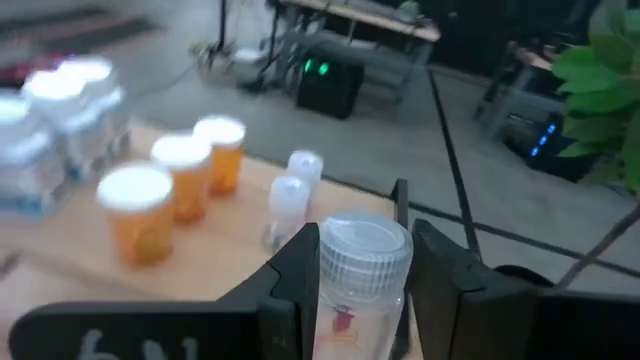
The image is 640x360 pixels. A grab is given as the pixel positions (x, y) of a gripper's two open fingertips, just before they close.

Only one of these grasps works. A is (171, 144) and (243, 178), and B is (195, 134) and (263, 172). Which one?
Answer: A

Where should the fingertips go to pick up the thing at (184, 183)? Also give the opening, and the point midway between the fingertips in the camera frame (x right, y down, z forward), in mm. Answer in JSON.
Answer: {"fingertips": [[149, 162], [216, 194]], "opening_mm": 70, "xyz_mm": [-125, -4, 285]}

